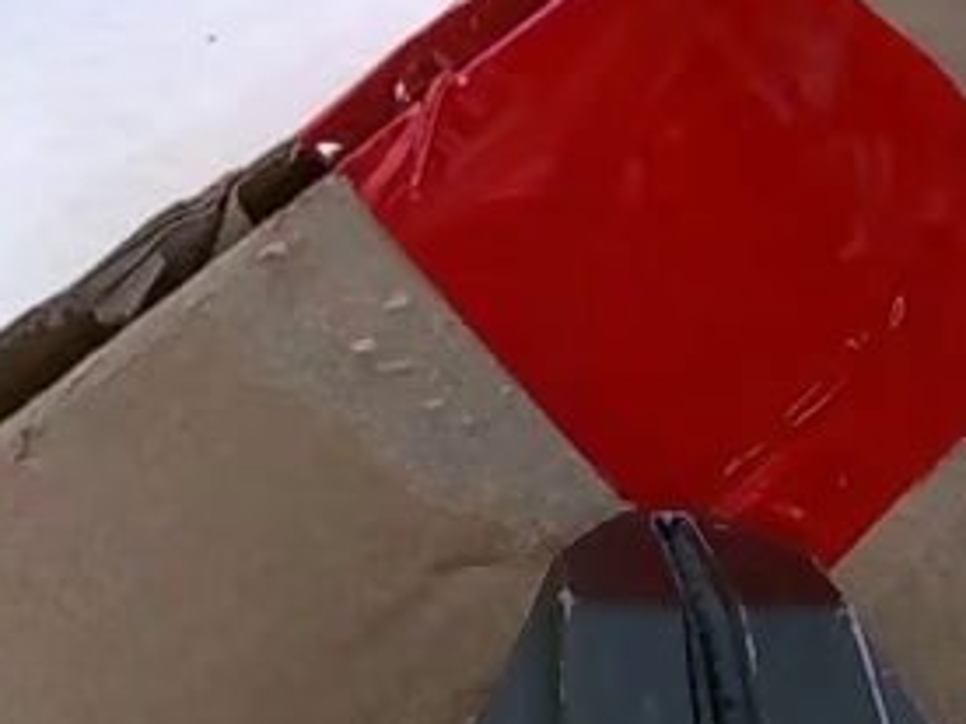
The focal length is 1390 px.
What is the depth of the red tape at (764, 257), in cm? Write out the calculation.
True span ≈ 5.0 cm
Edge pixels: (537, 19), (947, 450)
Span in pixels = √((947 − 537)² + (450 − 19)²) = 595 px
Distance from the camera = focal length × true span ÷ span in pixels = 1390 × 5.0 ÷ 595 = 11.7 cm
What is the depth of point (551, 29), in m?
0.118
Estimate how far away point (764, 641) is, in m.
0.076
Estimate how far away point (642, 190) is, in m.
0.114
